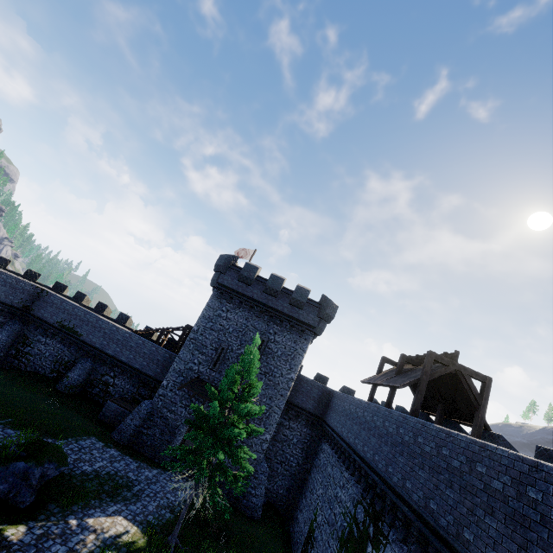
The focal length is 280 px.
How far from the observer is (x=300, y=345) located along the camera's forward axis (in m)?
23.9

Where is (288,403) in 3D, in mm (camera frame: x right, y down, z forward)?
(1045, 11338, 24766)

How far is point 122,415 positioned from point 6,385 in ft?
28.1

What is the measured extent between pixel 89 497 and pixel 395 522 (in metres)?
14.6

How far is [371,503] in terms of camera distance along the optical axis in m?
12.1

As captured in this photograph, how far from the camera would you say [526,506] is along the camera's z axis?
5637 millimetres

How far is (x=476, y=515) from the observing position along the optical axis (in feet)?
21.6

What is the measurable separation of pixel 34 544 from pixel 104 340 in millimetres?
18569

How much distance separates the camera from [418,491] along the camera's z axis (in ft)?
29.0

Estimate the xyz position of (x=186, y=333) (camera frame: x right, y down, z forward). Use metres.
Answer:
(-9.61, 6.11, 29.42)

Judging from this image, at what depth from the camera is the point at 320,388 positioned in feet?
82.4

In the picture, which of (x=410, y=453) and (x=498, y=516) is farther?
(x=410, y=453)

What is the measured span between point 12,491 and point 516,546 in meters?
16.8

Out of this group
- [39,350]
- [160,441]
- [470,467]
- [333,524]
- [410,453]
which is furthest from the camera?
[39,350]

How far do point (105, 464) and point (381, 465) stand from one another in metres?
16.5

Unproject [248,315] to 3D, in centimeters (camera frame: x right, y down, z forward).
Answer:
(-250, 350, 2462)

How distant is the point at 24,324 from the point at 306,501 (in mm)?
30595

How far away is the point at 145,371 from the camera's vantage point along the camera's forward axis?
25.9m

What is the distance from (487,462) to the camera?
6.91 metres

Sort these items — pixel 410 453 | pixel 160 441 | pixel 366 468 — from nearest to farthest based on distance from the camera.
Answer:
pixel 410 453, pixel 366 468, pixel 160 441

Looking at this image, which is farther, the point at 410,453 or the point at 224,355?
the point at 224,355

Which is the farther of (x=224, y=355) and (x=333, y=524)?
(x=224, y=355)

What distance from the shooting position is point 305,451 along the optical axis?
78.5 ft
